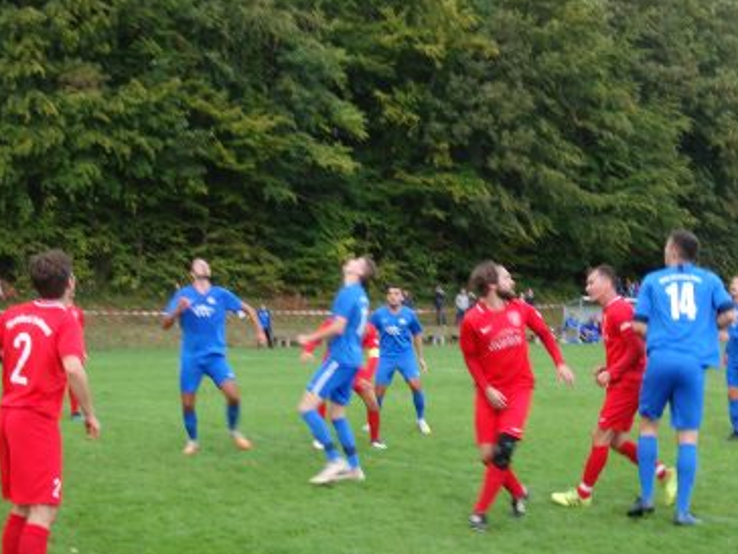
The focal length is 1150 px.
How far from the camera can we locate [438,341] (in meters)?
37.1

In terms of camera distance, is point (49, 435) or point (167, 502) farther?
point (167, 502)

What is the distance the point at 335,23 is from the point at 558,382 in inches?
947

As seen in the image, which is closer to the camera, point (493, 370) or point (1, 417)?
point (1, 417)

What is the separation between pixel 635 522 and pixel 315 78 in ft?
109

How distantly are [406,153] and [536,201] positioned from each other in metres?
5.52

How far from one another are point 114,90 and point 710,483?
30.4m

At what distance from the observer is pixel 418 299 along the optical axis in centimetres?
4346

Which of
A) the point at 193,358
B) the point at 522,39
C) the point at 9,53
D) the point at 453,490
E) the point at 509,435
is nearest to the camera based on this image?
the point at 509,435

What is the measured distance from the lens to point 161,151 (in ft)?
124

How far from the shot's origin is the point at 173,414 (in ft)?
49.9

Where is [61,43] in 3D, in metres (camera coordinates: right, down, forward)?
(-9.68, -7.32, 36.28)

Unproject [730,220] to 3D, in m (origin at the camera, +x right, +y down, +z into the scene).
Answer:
(16.78, -2.60, 53.85)

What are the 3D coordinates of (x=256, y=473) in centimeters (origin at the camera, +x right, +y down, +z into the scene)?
(-104, 182, 1048)

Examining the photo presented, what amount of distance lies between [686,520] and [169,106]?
3140 cm

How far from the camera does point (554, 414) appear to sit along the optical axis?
15594 mm

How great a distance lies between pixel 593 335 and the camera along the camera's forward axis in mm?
39260

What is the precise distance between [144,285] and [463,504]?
3003cm

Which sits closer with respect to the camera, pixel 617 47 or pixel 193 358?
pixel 193 358

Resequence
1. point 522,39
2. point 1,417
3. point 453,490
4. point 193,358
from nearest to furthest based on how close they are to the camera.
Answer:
1. point 1,417
2. point 453,490
3. point 193,358
4. point 522,39

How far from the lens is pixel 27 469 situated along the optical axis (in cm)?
577

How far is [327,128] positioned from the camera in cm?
4203

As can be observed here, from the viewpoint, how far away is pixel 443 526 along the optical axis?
824 centimetres
